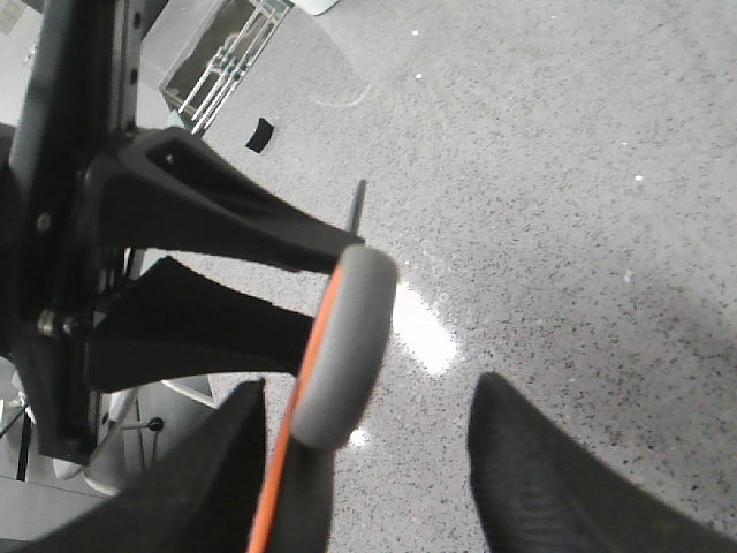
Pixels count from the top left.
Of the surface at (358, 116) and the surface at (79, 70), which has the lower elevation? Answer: The surface at (358, 116).
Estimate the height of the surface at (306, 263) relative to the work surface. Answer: 0.223 metres.
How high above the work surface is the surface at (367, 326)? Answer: 0.238 metres.
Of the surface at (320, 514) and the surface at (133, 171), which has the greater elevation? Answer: The surface at (133, 171).
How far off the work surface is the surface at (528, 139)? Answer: 0.000 metres.
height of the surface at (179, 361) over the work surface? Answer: 0.228 metres.
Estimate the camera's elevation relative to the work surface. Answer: 0.300 metres.
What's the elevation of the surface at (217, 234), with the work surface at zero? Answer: 0.244 metres.
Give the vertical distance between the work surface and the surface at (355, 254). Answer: 0.240 metres.
